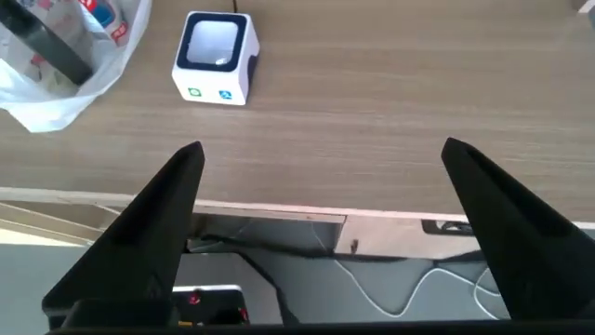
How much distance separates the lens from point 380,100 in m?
0.42

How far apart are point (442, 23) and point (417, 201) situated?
30.1 cm

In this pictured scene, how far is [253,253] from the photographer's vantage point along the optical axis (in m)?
1.04

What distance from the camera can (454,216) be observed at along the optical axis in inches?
14.38

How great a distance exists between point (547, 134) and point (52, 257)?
1438 millimetres

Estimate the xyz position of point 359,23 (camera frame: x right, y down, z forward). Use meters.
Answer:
(0.102, -0.229, 0.480)

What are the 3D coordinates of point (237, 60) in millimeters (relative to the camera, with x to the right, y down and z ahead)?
(-76, -138, 393)

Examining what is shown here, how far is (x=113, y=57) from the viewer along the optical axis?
0.44 m

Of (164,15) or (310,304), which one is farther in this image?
(310,304)

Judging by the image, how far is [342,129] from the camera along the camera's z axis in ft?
1.34

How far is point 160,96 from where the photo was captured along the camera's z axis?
0.44 m

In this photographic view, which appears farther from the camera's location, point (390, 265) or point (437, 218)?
point (390, 265)

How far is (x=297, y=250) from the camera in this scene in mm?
1036

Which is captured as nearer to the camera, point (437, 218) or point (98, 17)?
point (437, 218)

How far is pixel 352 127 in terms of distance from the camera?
40.9 cm

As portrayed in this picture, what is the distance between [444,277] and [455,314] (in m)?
0.12

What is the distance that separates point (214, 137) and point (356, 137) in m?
0.19

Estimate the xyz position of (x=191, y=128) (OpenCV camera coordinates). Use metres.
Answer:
(-0.145, -0.052, 0.418)

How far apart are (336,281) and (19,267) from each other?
1125 mm

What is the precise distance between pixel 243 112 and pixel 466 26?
37.5 cm

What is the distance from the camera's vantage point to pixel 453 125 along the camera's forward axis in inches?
15.95

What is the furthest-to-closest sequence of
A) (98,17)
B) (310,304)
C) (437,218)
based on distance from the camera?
1. (310,304)
2. (98,17)
3. (437,218)

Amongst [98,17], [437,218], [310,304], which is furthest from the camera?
[310,304]
